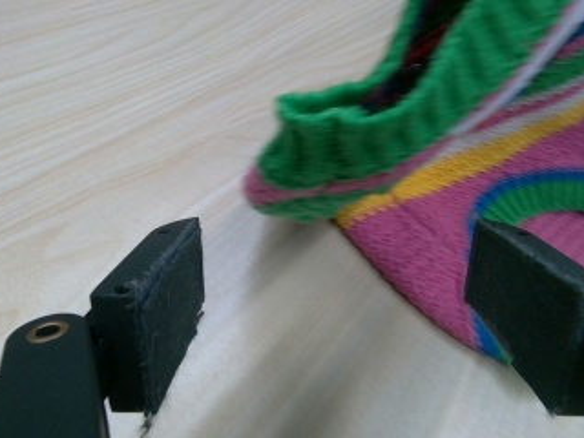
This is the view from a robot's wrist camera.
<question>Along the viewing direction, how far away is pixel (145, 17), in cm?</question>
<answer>The depth of pixel (145, 17) is 28.4 centimetres.</answer>
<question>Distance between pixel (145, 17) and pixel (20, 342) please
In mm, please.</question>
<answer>The distance from pixel (145, 17) to pixel (20, 342) is 283 millimetres.</answer>
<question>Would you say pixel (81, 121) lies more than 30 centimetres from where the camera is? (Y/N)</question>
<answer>N.</answer>
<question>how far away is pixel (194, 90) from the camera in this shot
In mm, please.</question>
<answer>Pixel (194, 90) has a depth from the camera of 234 millimetres.</answer>
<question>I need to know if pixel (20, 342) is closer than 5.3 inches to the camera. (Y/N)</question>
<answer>Y.</answer>
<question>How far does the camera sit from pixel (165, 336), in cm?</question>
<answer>Pixel (165, 336) appears at a camera distance of 7.8 centimetres.</answer>
